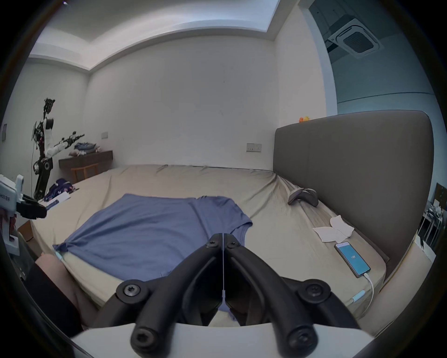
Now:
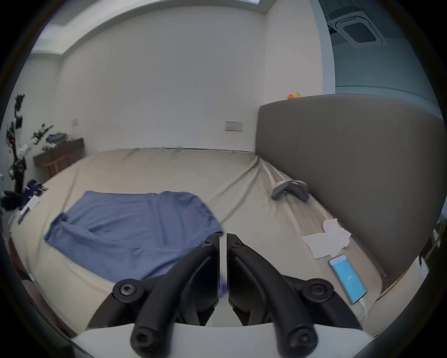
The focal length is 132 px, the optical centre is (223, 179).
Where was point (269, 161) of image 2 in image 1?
[285, 177]
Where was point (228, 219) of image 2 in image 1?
[254, 216]
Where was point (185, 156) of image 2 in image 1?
[212, 172]
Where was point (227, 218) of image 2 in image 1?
[253, 216]
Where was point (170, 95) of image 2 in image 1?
[197, 119]
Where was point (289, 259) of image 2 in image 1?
[303, 241]
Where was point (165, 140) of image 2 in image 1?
[192, 158]
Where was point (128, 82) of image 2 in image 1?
[159, 104]
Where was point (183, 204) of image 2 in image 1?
[220, 205]
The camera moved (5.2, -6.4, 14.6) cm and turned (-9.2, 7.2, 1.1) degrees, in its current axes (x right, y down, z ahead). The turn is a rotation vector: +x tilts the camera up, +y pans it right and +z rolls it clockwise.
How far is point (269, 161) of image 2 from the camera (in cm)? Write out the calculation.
Match in image 1: (285, 177)
Lens distortion: too large to triangulate
Estimated depth: about 102.1 cm
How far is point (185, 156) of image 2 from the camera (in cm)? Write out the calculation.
Match in image 1: (212, 172)
Lens distortion: small
Corrected for the turn = (212, 172) rotated by (9.2, -7.2, -1.1) degrees = (194, 150)
Parallax in x = 194 - 185 = 9 px, too small to triangulate
Estimated depth: about 106.0 cm
